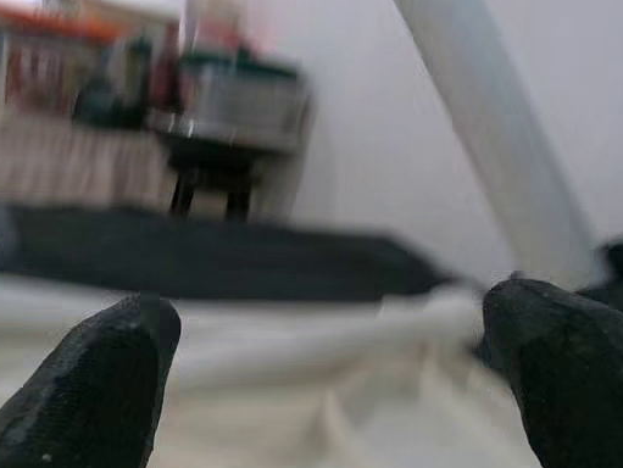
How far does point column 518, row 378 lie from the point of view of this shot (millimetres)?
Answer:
Approximately 85 mm
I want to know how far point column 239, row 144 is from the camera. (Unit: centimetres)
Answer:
Approximately 90.5 cm
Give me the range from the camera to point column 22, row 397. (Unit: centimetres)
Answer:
Approximately 6.4 cm
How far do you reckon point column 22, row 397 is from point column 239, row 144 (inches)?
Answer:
Approximately 34.1 in
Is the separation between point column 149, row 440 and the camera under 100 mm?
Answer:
Yes
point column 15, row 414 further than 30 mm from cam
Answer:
Yes
